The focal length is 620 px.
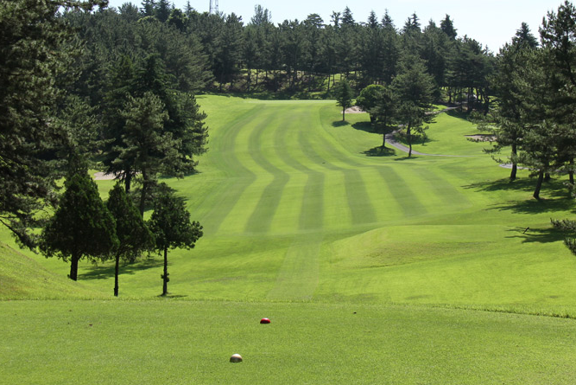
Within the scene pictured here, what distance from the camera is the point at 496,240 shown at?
132ft

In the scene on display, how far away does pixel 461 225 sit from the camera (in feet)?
151

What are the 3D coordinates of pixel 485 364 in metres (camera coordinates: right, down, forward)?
(2.86, 2.49, 8.86)

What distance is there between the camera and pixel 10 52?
2638cm

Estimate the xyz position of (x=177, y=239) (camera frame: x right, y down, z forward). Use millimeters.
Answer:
(-5924, 2512, 33993)

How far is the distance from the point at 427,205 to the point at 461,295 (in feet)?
84.7

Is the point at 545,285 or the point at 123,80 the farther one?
the point at 123,80

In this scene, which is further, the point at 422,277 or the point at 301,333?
the point at 422,277

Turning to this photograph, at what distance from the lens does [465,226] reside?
44896 mm

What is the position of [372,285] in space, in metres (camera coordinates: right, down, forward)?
(4.43, 4.82, 32.30)

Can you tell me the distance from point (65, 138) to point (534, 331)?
24461mm

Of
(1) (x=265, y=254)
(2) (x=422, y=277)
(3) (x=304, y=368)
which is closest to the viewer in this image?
(3) (x=304, y=368)

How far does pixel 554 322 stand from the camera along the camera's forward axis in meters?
12.0

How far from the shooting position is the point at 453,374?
844cm

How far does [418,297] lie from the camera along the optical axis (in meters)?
28.8

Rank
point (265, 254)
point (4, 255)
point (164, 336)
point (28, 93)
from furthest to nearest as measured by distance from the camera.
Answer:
point (265, 254) → point (28, 93) → point (4, 255) → point (164, 336)

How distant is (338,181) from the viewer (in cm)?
6598

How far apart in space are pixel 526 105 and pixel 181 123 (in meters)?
34.6

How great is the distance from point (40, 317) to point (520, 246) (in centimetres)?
3207

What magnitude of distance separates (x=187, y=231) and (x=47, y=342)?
2400cm

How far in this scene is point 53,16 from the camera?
103 feet

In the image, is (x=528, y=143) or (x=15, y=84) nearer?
(x=15, y=84)

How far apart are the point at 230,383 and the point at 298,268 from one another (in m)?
29.2
